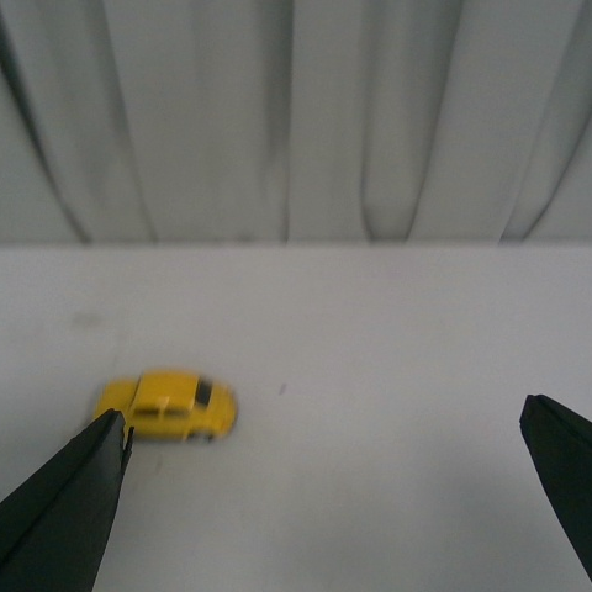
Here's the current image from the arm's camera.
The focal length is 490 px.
Query: Should you shift left or right to be lined up with the yellow toy car?
Result: left
Query: Would moving the gripper 30 cm in its pointing direction leave it still before the yellow toy car? Reply YES or NO.
Result: NO
